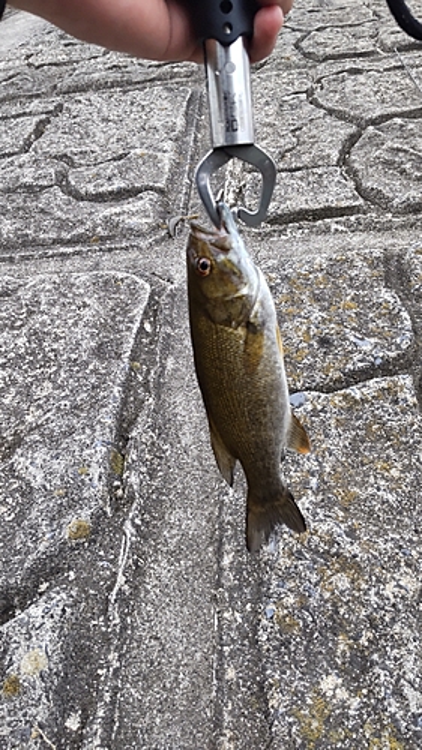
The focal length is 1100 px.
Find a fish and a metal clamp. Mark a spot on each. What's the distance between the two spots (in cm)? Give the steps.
Fish: pixel (244, 374), depth ≈ 67.1 cm
Metal clamp: pixel (232, 126), depth ≈ 64.2 cm
Gap across the image ≈ 14.5 cm
Depth gap = 67.1 - 64.2 = 2.9 cm
Total distance = √(gap across the image² + depth gap²) = √(14.5² + 2.9²) = 14.8 cm
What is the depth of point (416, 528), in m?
0.66
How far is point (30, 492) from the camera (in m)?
0.72
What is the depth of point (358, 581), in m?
0.64
